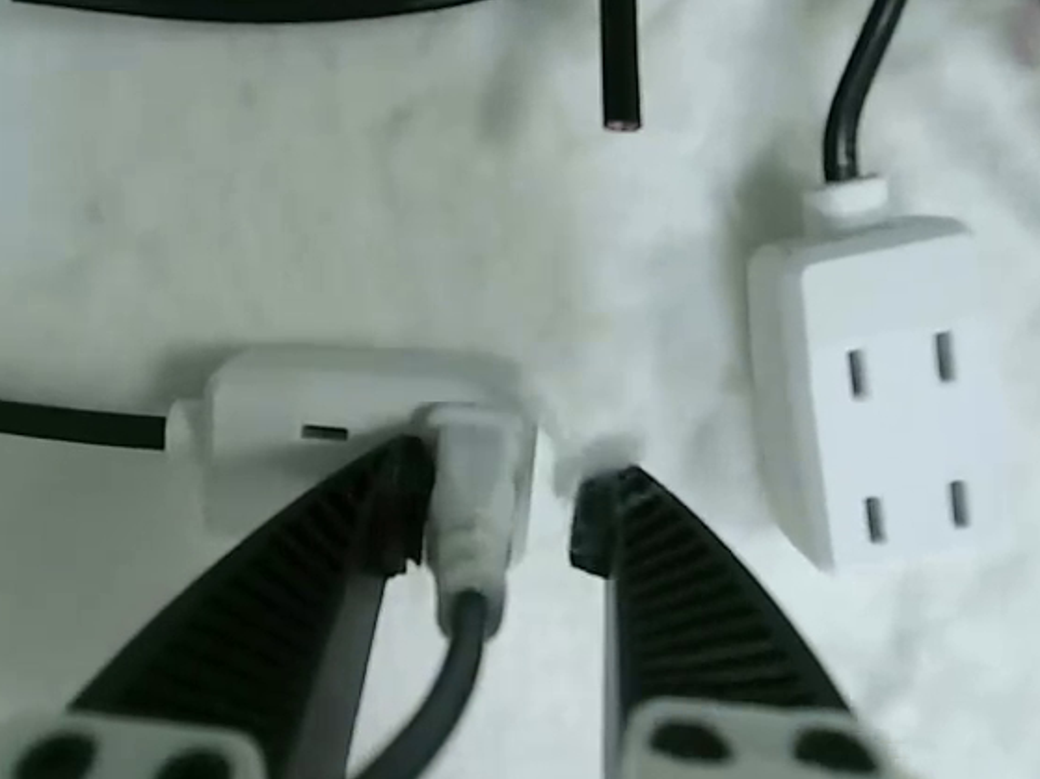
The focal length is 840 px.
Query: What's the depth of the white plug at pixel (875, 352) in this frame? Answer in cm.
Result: 10.5cm.
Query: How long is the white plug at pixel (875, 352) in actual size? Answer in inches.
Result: 1.9in.
